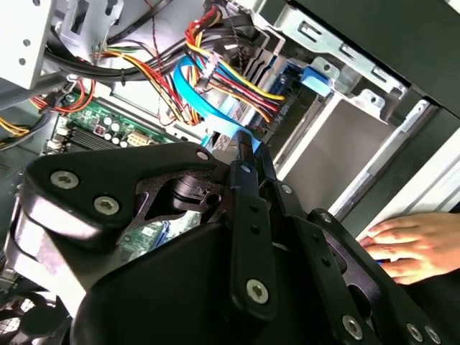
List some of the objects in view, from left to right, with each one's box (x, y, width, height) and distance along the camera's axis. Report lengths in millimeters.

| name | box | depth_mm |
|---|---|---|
| black cable | [0, 111, 51, 41] | 295 |
| multicolored wire bundle | [30, 79, 66, 35] | 284 |
| black cable | [45, 34, 209, 49] | 243 |
| black cable | [47, 27, 32, 36] | 188 |
| green circuit board | [67, 102, 107, 42] | 306 |
| multicolored wire bundle | [102, 51, 94, 74] | 236 |
| black cable | [106, 0, 66, 45] | 273 |
| green circuit board | [121, 222, 44, 40] | 387 |
| multicolored wire bundle | [185, 6, 99, 116] | 157 |

